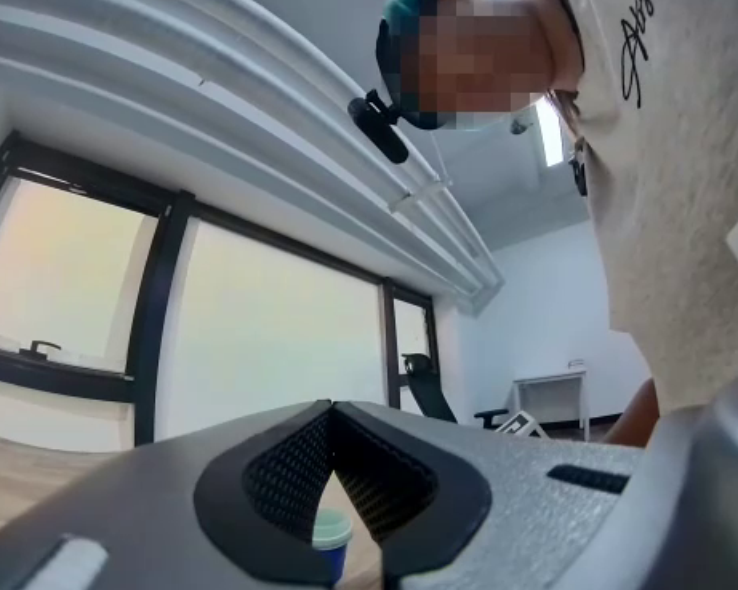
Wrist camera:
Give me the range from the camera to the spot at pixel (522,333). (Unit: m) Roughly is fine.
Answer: approximately 2.89 meters
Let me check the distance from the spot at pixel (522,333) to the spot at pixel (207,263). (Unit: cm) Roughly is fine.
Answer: approximately 339 centimeters
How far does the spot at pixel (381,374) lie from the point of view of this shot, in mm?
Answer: approximately 1924 millimeters
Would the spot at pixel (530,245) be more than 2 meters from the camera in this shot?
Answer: yes
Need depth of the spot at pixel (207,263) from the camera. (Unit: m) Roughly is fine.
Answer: approximately 1.02 meters
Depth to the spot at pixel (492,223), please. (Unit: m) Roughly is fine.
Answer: approximately 3.47 meters
